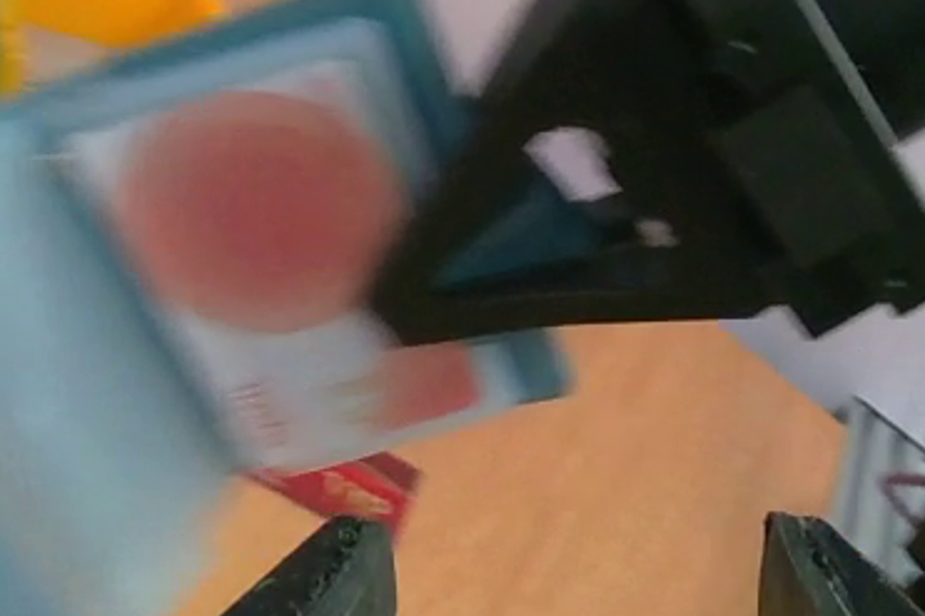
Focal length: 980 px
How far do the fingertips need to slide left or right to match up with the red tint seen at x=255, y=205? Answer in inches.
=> left: 2.5 in
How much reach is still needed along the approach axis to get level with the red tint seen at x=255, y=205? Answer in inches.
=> approx. 3.8 in
